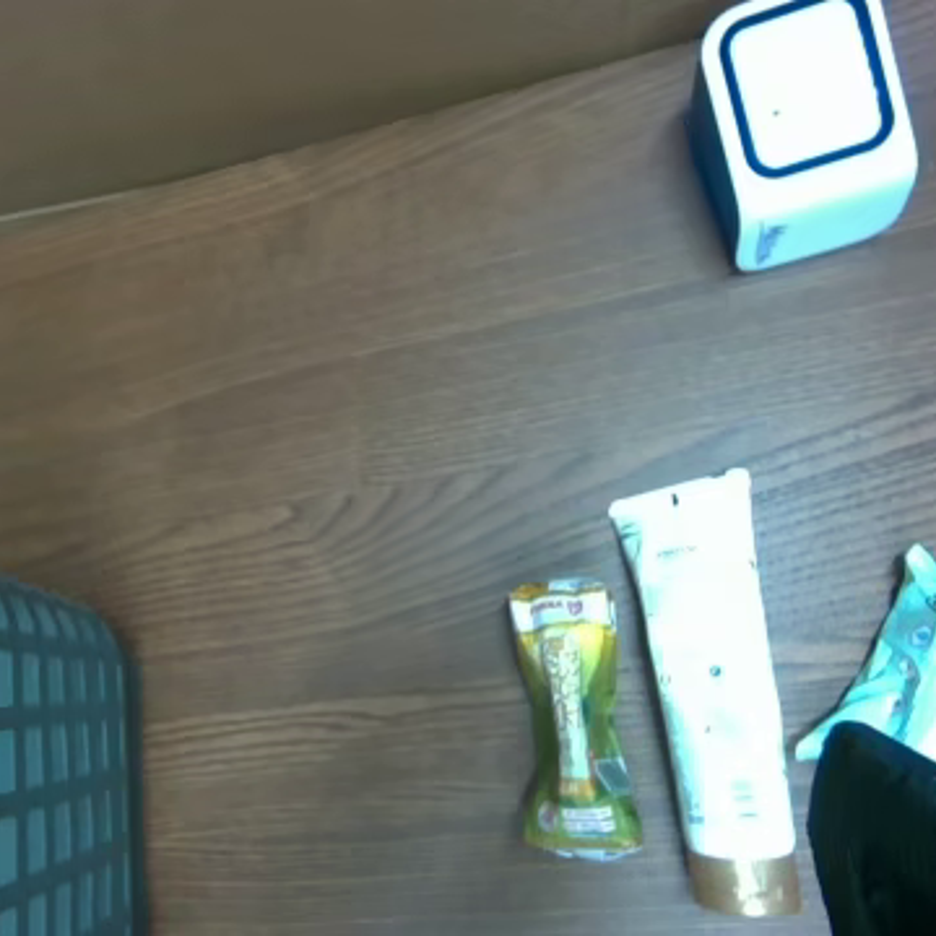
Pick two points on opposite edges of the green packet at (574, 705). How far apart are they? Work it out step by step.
True size ≈ 13.3 cm
Edges: (566, 580), (585, 857)
Size in pixels = √((585 - 566)² + (857 - 580)²) = 278 px
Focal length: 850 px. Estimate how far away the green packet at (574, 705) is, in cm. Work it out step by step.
Distance from the camera = focal length × true size / size in pixels = 850 × 13.3 / 278 = 40.7 cm
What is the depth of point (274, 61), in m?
0.540
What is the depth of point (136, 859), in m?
0.499
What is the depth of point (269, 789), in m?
0.500
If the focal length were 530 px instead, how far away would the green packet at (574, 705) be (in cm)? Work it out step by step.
Distance from the camera = focal length × true size / size in pixels = 530 × 13.3 / 278 = 25.4 cm
